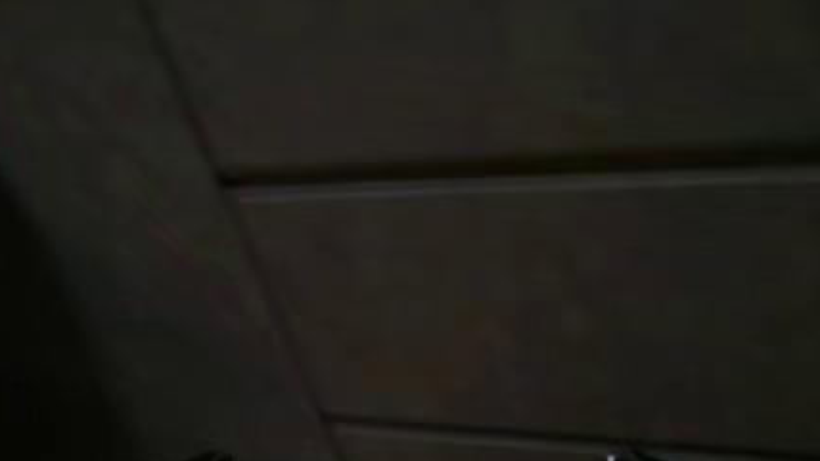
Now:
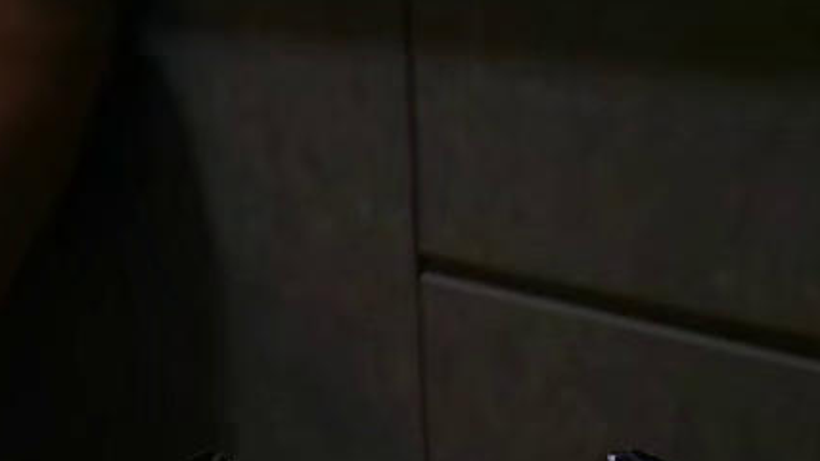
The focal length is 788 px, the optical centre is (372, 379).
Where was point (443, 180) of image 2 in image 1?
[214, 90]
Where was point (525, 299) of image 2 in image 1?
[334, 189]
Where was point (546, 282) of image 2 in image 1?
[346, 166]
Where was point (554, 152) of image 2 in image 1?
[304, 30]
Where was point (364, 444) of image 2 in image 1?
[245, 379]
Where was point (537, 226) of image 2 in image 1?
[317, 112]
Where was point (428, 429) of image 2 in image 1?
[296, 346]
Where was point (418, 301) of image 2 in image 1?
[238, 221]
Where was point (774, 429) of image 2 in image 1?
[598, 250]
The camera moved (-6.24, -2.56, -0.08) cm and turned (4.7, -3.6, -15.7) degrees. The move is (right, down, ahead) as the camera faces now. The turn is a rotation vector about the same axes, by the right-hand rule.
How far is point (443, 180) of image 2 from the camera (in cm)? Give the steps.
Same point in image 1: (214, 90)
Lens distortion: small
Without the rotation = (214, 90) rotated by (-4.7, 3.6, 15.7) degrees = (340, 139)
Shift in x = 340 - 443 = -103 px
Pixels from centre = 340 - 372 = -32 px
Depth = (focal length · move right - pixels from centre · move ahead) / shift = (788 · (-6.24) - (-32) · (-0.08)) / (-103) = (-4917.12 - 2.56) / (-103) = -4919.68 / (-103) = 47.8 cm
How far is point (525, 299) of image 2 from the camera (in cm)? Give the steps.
Same point in image 1: (334, 189)
Lens distortion: small
Without the rotation = (334, 189) rotated by (-4.7, 3.6, 15.7) degrees = (426, 259)
Shift in x = 426 - 525 = -99 px
Pixels from centre = 426 - 372 = 54 px
Depth = (focal length · move right - pixels from centre · move ahead) / shift = (788 · (-6.24) - 54 · (-0.08)) / (-99) = (-4917.12 - (-4.32)) / (-99) = -4912.8 / (-99) = 49.6 cm
